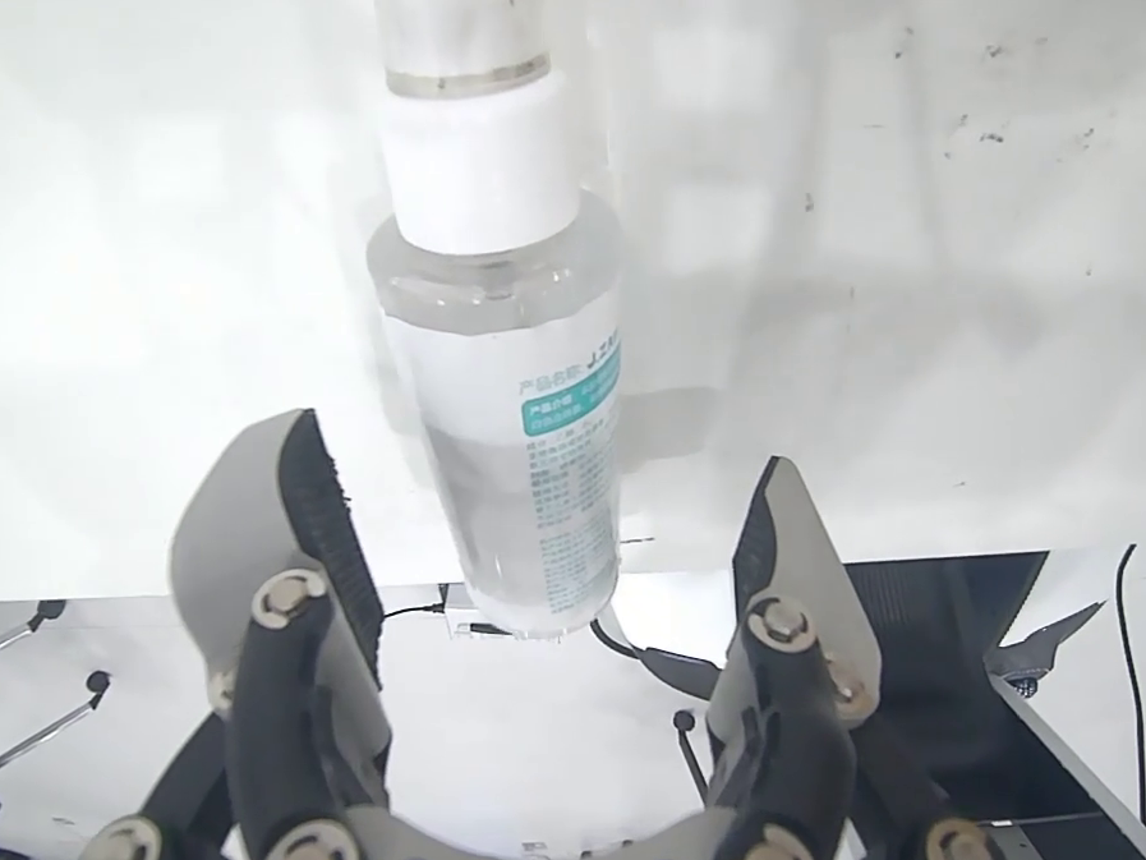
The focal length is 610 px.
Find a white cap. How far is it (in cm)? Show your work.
Location: (481, 174)
Endpoints: (388, 178), (569, 157)
Apparent size = sqrt((569 - 388)**2 + (178 - 157)**2) = 182 px
Actual size ~ 2.4 cm
Distance from the camera = focal length * actual size / apparent size = 610 * 2.4 / 182 = 8.0 cm
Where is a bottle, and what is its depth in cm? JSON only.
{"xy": [492, 262], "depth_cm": 8.4}
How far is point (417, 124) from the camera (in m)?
0.074
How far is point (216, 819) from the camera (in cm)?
6.8
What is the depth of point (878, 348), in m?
0.128
